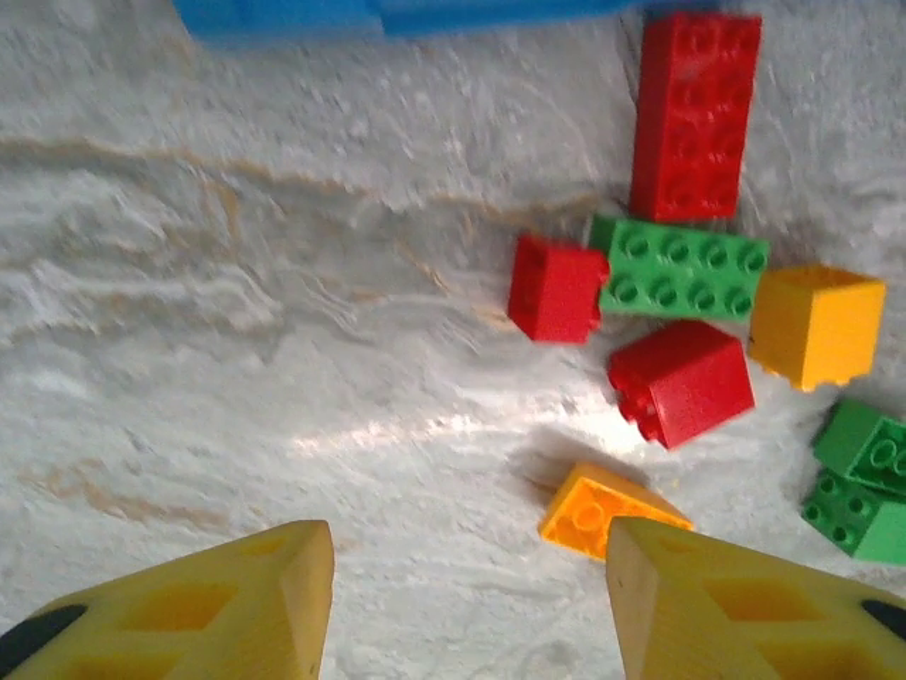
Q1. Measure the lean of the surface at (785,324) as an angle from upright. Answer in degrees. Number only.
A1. 2

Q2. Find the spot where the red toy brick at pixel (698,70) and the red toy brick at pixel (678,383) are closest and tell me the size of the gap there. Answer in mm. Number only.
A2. 42

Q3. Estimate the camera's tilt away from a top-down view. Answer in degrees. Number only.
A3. 22

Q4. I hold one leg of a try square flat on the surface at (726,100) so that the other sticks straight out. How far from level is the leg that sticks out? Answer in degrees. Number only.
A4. 86

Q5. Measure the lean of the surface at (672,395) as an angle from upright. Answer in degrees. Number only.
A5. 87

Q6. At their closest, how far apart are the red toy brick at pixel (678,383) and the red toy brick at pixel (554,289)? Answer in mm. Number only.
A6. 30

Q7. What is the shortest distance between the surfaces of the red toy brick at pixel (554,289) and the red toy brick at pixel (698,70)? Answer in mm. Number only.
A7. 23

